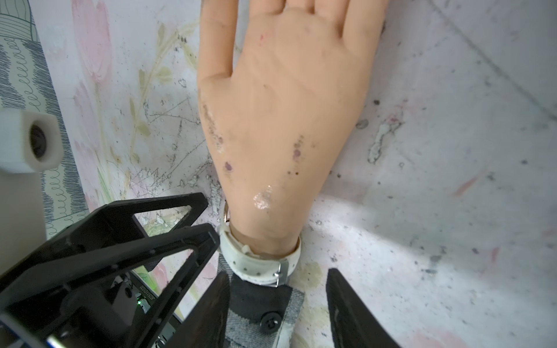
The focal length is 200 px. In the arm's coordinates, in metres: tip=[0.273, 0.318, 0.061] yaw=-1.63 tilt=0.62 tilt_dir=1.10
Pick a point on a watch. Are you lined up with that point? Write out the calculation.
Watch: at (259, 265)
Going straight down, the gripper lands at: (298, 255)
Gap right in the picture ≈ -0.015 m
Gap up in the picture ≈ -0.001 m
Picture right, in the arm's axes = (cos(yaw), sin(yaw)) = (cos(-1.63), sin(-1.63)) = (-0.059, -0.998)
Picture up, in the arm's axes = (-sin(yaw), cos(yaw)) = (0.998, -0.059)
Move = gap right * picture right + gap up * picture up = -0.015 * (-0.059, -0.998) + (-0.001) * (0.998, -0.059) = (0.000, 0.015) m
Goal = tip + move = (0.273, 0.318) + (0.000, 0.015) = (0.273, 0.333) m
Distance to move = sqrt(0.000^2 + 0.015^2) = 0.015 m
Lined up (within 0.02 m)? 0.015 < 0.02, so yes
